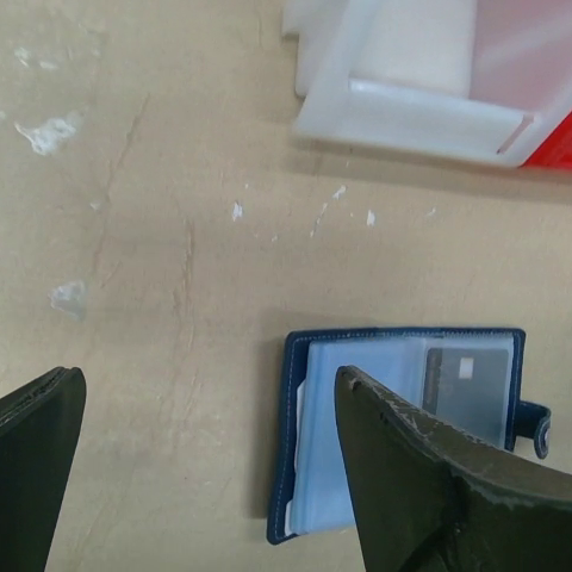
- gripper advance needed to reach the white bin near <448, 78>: 179 mm
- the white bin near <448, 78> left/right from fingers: Right 119 mm
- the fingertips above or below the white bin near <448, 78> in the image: Below
